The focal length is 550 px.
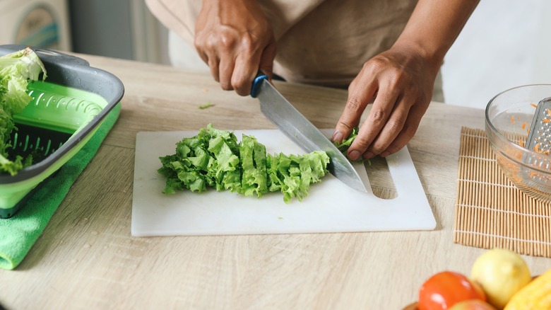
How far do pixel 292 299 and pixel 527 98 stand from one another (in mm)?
784

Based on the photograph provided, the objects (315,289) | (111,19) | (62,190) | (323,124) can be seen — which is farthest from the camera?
(111,19)

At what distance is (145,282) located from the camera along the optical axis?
923 mm

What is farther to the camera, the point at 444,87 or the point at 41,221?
the point at 444,87

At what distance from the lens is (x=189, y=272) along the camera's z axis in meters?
0.95

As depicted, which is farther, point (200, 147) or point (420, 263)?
point (200, 147)

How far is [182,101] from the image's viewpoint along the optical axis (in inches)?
58.3

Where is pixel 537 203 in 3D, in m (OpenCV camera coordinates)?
(0.54, 0.10, 1.14)

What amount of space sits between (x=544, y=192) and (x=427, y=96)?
32 cm

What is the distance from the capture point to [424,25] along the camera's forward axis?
130 cm

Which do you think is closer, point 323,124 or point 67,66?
point 67,66

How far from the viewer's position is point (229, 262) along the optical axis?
971 millimetres

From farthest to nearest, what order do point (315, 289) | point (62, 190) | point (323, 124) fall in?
point (323, 124) → point (62, 190) → point (315, 289)

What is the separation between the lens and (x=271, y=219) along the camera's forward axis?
106 cm

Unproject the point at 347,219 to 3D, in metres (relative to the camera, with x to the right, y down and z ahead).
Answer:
(0.14, 0.12, 1.07)

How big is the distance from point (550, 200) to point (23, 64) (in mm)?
1122

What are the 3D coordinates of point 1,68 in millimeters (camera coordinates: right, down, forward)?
(-562, -177, 1130)

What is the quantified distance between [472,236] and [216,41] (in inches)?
30.5

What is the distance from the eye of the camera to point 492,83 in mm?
3176

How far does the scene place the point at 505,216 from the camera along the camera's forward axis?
110 centimetres

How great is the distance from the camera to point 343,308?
0.89m

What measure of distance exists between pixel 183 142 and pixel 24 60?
371mm

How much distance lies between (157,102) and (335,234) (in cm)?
67
